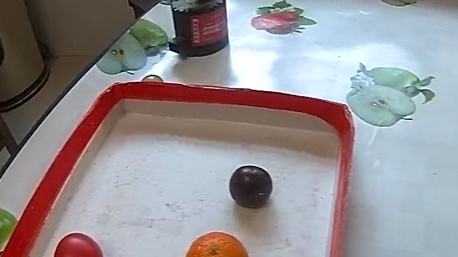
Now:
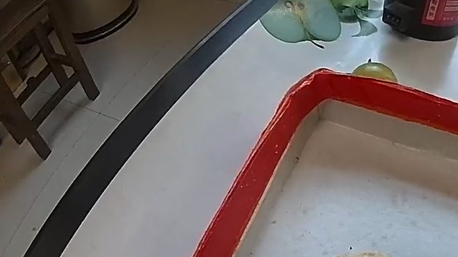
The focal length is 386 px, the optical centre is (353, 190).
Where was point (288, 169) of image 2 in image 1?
[104, 138]
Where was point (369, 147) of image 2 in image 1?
[146, 120]
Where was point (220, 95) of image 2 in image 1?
[73, 107]
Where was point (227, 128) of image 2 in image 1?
[76, 123]
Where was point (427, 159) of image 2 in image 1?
[176, 120]
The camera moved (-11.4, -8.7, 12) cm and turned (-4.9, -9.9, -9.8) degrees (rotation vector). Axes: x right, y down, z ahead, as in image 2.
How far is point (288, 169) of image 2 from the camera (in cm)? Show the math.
In image 1: (104, 138)
Lens distortion: too large to triangulate
Depth ~ 16.9 cm
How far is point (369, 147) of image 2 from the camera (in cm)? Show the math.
In image 1: (146, 120)
Lens distortion: too large to triangulate
Depth ~ 18.1 cm
